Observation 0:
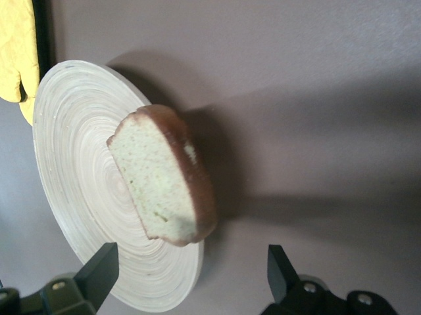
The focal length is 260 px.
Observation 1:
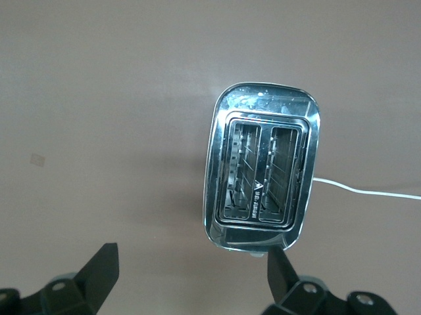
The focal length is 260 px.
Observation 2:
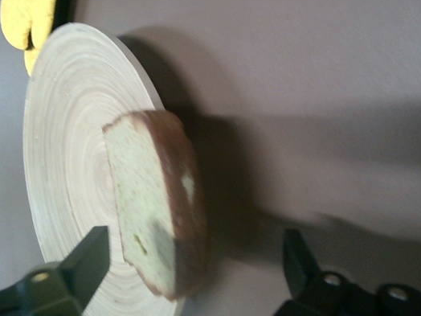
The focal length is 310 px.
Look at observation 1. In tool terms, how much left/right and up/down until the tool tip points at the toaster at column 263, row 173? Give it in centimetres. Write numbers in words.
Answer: Right: nine centimetres, up: one centimetre
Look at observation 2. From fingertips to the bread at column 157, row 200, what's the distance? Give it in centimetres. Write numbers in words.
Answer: Three centimetres
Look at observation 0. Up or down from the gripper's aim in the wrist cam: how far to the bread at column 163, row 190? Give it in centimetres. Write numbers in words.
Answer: Up: three centimetres
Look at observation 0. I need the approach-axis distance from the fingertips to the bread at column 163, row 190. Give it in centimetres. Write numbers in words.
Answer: Three centimetres
